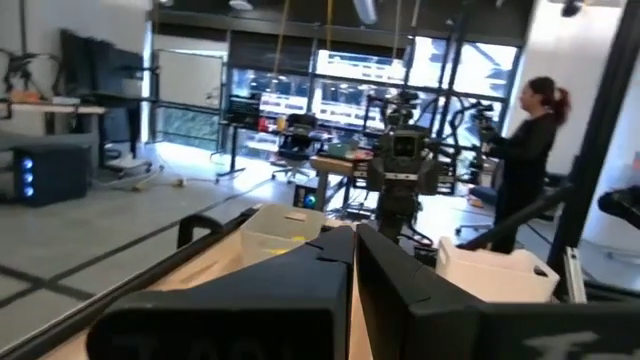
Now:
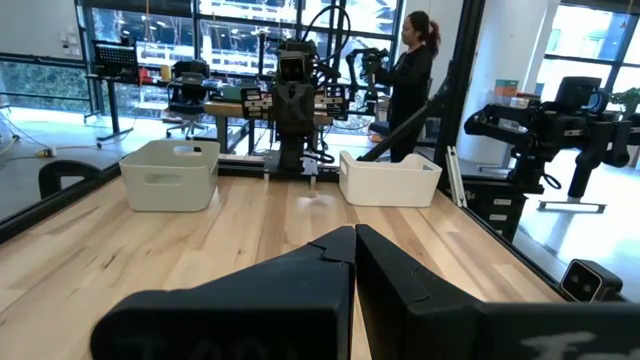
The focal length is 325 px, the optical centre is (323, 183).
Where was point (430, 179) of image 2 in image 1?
[544, 287]
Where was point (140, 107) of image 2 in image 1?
[253, 147]
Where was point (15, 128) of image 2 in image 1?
[162, 159]
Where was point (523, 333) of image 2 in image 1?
on the gripper
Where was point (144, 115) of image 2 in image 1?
[256, 156]
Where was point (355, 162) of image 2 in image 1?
[456, 251]
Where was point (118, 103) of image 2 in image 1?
[238, 144]
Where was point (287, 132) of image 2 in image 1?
[389, 209]
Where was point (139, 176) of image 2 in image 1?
[254, 241]
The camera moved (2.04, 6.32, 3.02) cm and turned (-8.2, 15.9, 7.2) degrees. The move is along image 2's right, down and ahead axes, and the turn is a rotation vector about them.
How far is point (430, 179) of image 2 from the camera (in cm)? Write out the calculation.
Match in image 1: (544, 287)
Lens distortion: small
Without the rotation = (544, 287) rotated by (8.2, -15.9, -7.2) degrees = (433, 209)
Disparity in y = 209 − 179 = 30 px
Pixels from centre = 209 − 183 = 26 px
Depth = (focal length × move down − pixels from centre × move ahead) / disparity = (325 × 6.32 − 26 × 3.02) / 30 = (2054 − 78.52) / 30 = 1975.48 / 30 = 65.8 cm
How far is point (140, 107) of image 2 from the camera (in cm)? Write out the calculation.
Match in image 1: (253, 147)
Lens distortion: small
Without the rotation = (253, 147) rotated by (8.2, -15.9, -7.2) degrees = (138, 109)
Disparity in x = 138 − 140 = -2 px, too small to triangulate
Depth ≈ 424.8 cm
